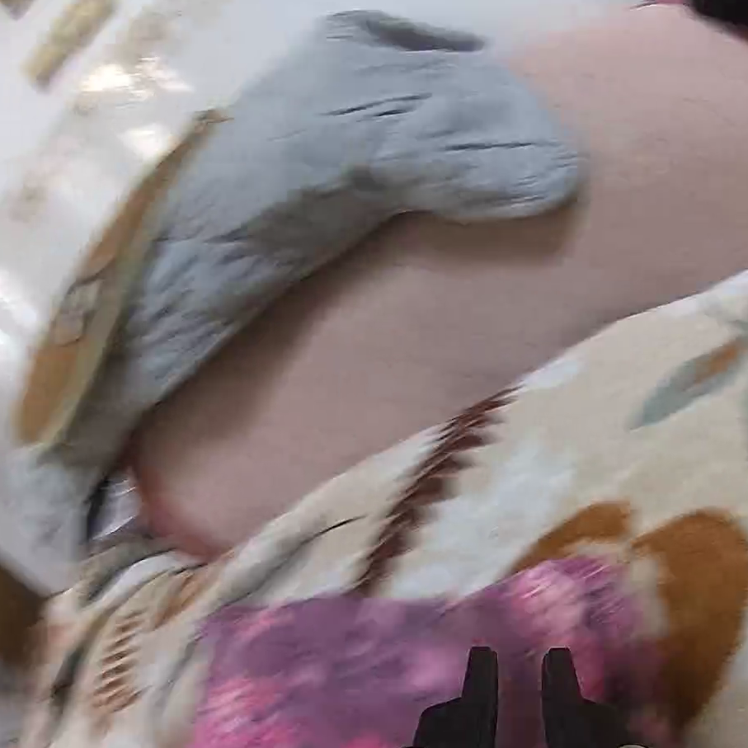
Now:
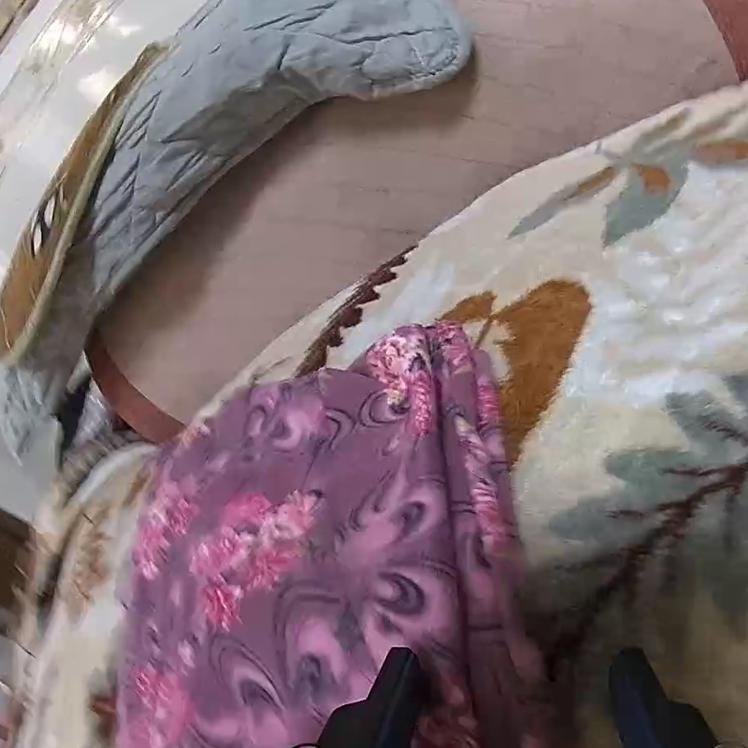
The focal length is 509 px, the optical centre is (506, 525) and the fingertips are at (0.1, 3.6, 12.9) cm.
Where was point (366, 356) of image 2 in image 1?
[504, 586]
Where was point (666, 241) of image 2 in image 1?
out of view
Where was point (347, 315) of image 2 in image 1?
[433, 481]
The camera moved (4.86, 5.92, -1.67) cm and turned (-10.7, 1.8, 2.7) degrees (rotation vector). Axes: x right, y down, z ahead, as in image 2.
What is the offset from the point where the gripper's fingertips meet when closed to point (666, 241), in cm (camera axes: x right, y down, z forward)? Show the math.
In image 1: out of view, so can't triangulate
Depth ≈ 17.3 cm
Right of the camera ≈ 6.4 cm
Down from the camera ≈ -11.4 cm
Offset = (right, down, depth) - fingertips = (6.4, -11.4, 17.3) - (0.1, 3.6, 12.9) = (6.3, -15.0, 4.4) cm
If I closed now, would that point be between the fingertips? no
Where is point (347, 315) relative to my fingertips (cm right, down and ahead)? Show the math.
In image 1: (433, 481)
Lens distortion: too large to triangulate
Depth ≈ 29.8 cm
Right of the camera ≈ -10.3 cm
Down from the camera ≈ -13.6 cm
Offset = (right, down, depth) - fingertips = (-10.3, -13.6, 29.8) - (0.1, 3.6, 12.9) = (-10.4, -17.2, 16.9) cm
If I closed now, would that point be between the fingertips? no
